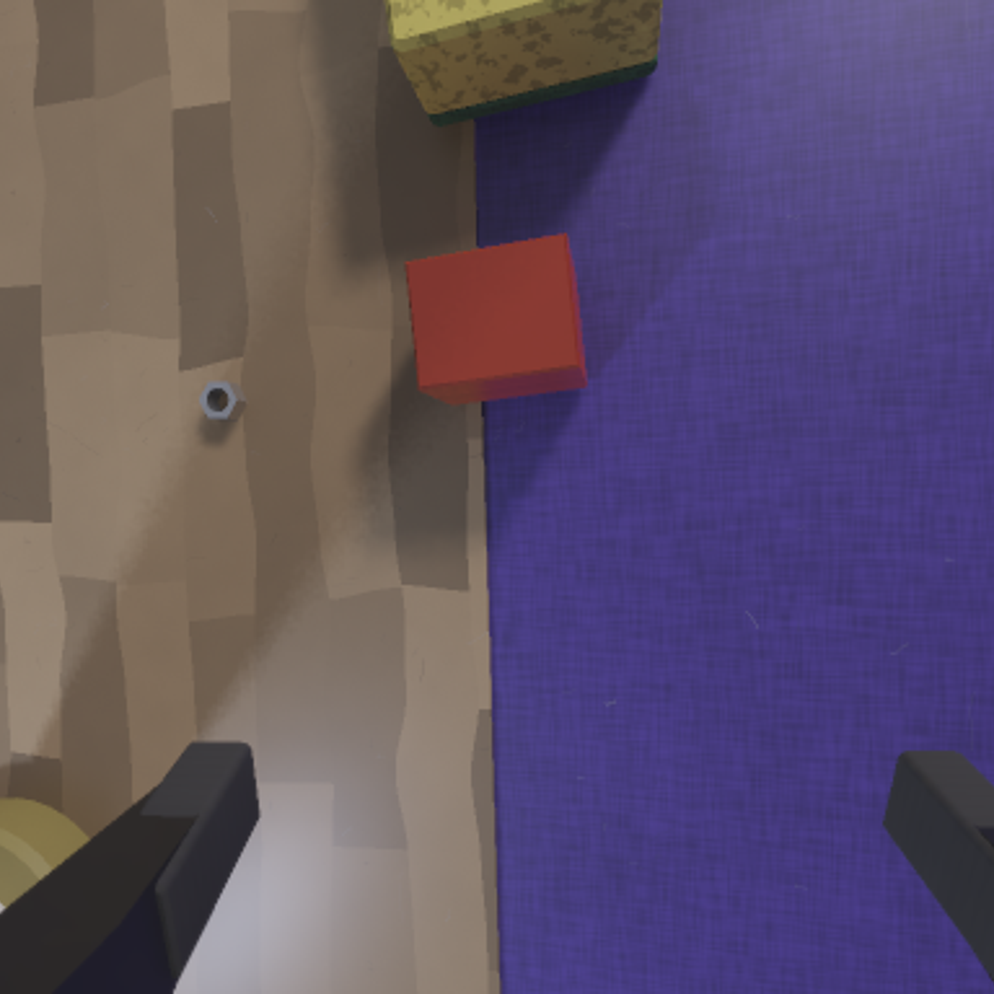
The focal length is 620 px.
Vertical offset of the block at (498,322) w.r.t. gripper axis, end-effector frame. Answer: 6.4 cm up
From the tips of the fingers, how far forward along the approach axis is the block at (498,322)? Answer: ~9.9 cm
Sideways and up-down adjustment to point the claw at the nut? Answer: 11.4 cm left, then 3.9 cm up
